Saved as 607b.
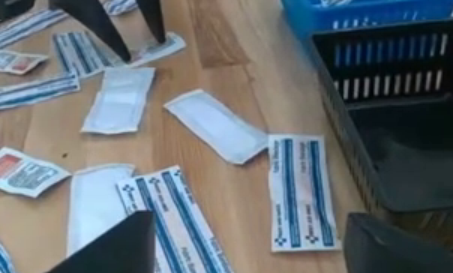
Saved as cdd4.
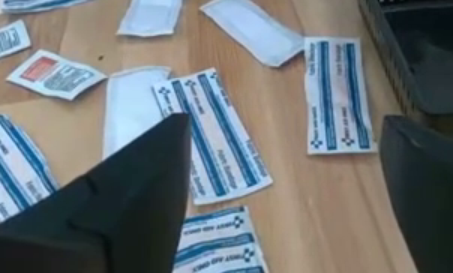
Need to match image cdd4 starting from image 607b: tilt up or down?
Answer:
down
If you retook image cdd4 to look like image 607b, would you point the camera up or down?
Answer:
up
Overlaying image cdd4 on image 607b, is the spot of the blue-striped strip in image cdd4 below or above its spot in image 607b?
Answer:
above
